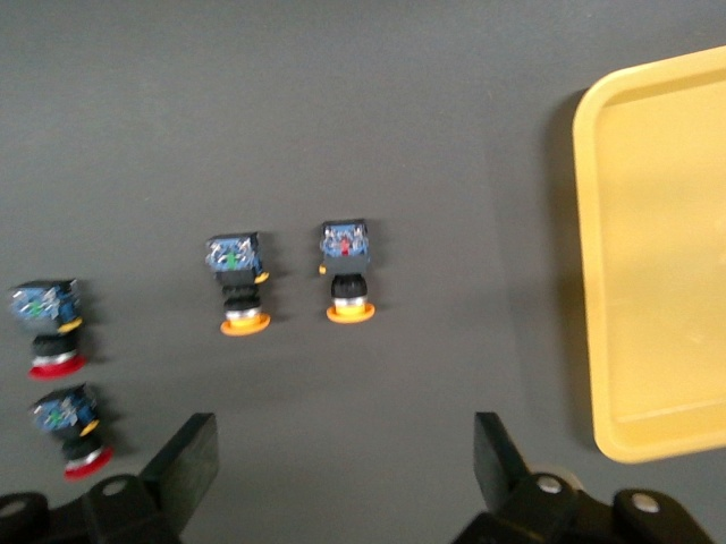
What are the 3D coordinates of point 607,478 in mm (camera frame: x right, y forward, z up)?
(239, 432, -204)

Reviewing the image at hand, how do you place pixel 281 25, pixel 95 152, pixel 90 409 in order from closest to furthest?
pixel 281 25 → pixel 95 152 → pixel 90 409

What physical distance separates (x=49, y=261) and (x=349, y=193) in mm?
259

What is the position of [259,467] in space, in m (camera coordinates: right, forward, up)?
(-0.104, 0.426, -0.189)

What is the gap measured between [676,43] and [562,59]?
0.083 metres

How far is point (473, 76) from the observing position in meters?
0.325

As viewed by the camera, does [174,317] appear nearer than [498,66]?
No

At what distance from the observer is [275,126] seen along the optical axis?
0.336 meters

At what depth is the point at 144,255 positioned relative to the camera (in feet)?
1.195

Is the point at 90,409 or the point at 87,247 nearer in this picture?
the point at 87,247

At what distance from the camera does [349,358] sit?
0.393 meters

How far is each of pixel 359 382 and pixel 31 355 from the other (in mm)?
294

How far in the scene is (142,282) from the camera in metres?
0.371

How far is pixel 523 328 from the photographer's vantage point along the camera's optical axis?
38.4 centimetres

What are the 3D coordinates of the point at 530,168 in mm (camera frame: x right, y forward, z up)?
(129, 344, 83)

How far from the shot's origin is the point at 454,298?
0.376m

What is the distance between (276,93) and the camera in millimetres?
329

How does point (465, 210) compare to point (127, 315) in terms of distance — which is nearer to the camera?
point (465, 210)

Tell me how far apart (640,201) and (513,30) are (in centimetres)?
16.7

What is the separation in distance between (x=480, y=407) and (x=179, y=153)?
1.115 ft

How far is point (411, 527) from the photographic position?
44.8 cm

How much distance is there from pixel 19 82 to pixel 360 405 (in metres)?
0.375

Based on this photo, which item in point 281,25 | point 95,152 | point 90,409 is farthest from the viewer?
point 90,409
